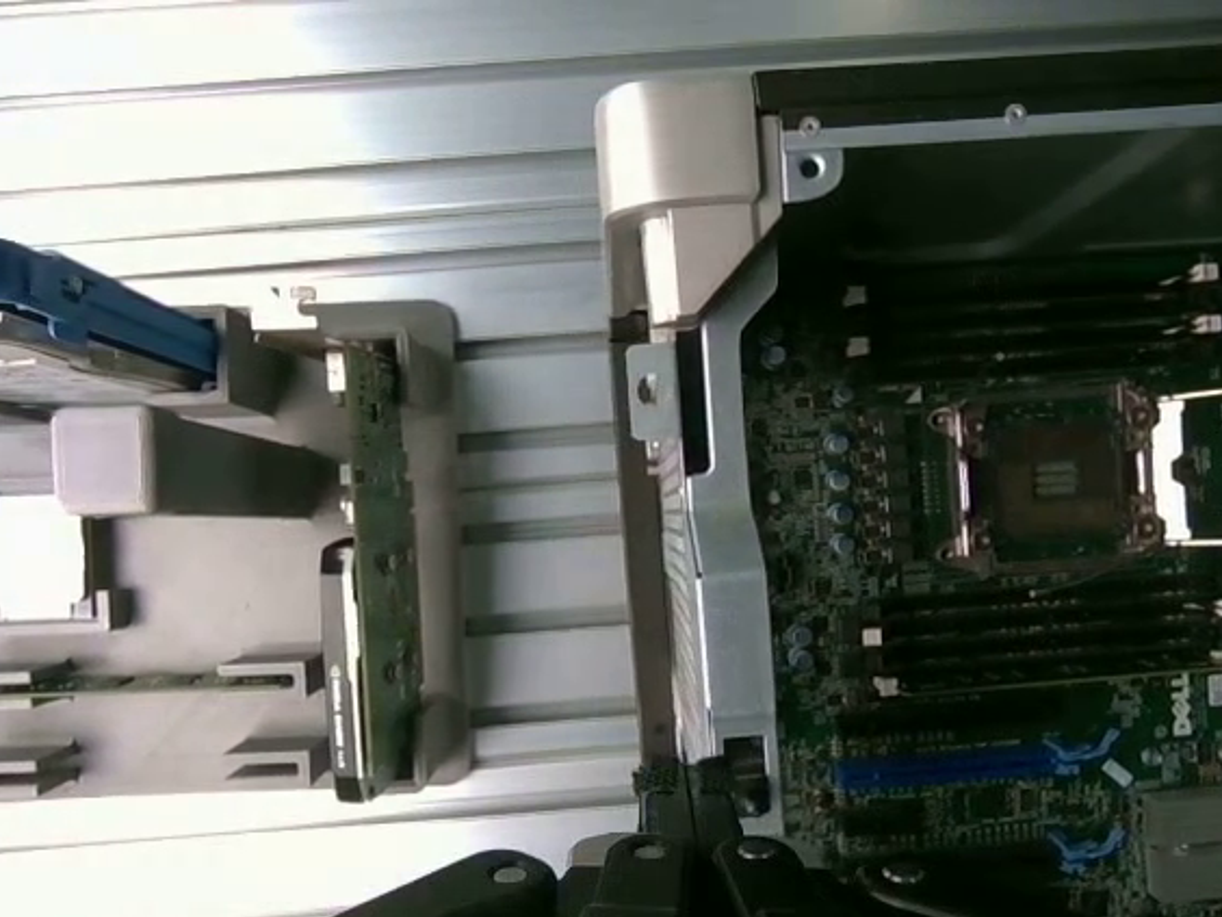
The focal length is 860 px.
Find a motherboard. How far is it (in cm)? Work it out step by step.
Position in the image: (1041, 482)
Endpoints: (1036, 263), (1036, 874)
Size in pixels = 874 - 263 = 611 px
Real size: about 25.6 cm
Distance = focal length * real size / size in pixels = 860 * 25.6 / 611 = 36.0 cm
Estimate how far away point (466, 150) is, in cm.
36.7
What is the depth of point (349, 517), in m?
0.286
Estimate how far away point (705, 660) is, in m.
0.204
